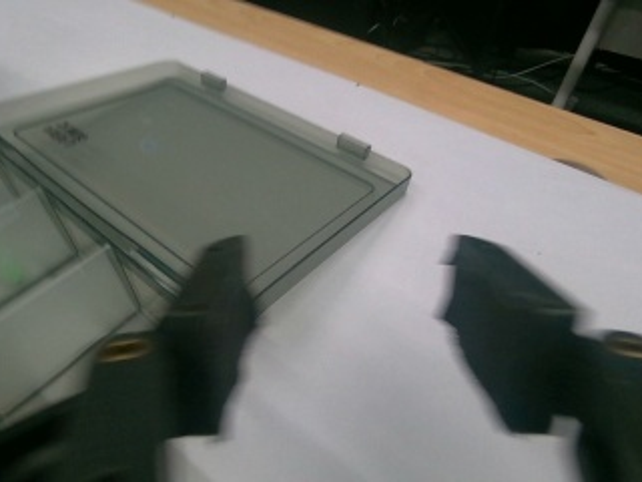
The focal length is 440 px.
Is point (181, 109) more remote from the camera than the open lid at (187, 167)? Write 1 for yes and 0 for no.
1
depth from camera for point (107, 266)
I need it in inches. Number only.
6.2
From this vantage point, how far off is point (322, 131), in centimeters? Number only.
27.5
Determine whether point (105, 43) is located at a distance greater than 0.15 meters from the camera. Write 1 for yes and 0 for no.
1
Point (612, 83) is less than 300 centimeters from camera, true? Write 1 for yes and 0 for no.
1
